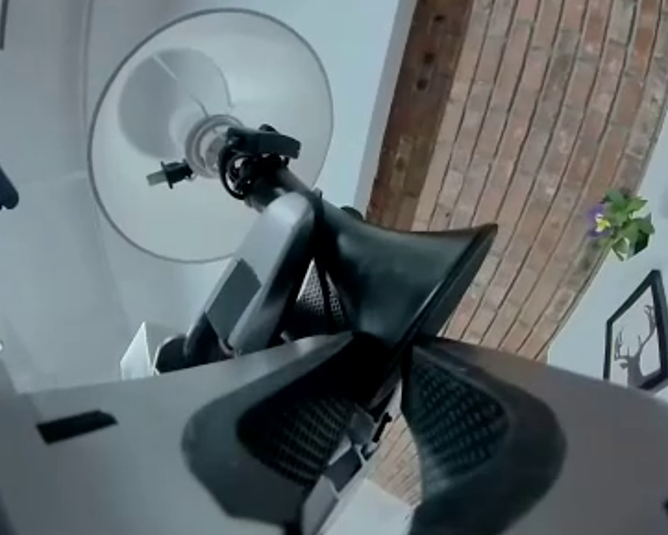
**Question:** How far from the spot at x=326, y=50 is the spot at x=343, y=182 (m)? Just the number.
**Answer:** 0.82

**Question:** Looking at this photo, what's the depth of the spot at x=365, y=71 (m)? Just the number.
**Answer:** 1.27

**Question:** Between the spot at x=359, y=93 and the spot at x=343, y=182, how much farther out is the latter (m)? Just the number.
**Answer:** 0.34

